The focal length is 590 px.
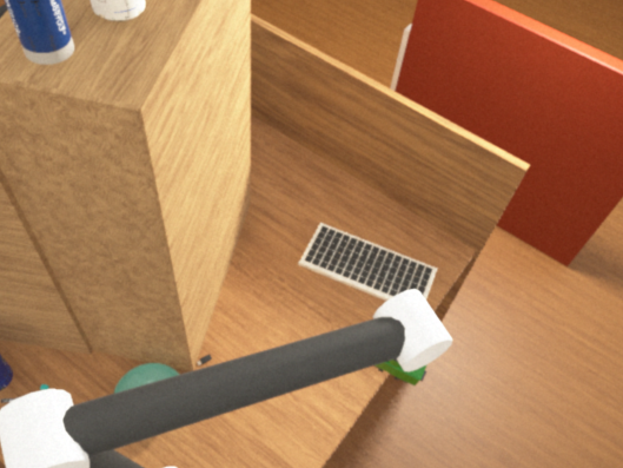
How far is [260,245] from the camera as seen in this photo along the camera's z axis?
4.582 ft

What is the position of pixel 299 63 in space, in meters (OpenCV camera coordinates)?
(-0.028, -0.405, 1.404)

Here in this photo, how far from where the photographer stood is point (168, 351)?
1.138 meters

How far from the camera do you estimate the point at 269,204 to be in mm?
1472

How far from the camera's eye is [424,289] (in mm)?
1342

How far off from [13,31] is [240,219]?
740mm

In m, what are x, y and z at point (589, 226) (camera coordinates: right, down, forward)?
(0.970, -0.024, 2.036)

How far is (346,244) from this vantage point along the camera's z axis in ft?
4.600

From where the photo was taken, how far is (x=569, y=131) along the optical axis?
185.3 cm

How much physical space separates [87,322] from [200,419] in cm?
59.2

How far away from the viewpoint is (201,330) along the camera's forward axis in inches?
47.28

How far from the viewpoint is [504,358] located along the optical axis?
6.467ft

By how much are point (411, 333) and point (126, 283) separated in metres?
0.496
